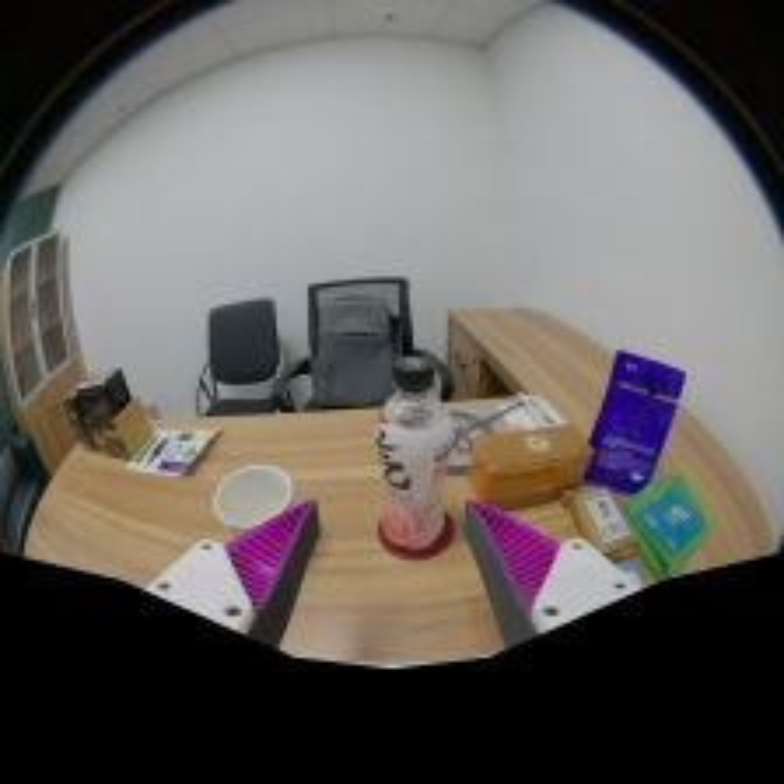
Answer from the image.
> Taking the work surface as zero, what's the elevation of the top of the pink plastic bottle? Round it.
Measured up from the work surface, the highest point of the pink plastic bottle is at 0.21m.
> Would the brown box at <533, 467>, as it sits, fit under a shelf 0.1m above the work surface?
Yes
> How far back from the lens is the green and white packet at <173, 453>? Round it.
In this image, the depth of the green and white packet at <173, 453> is roughly 0.46m.
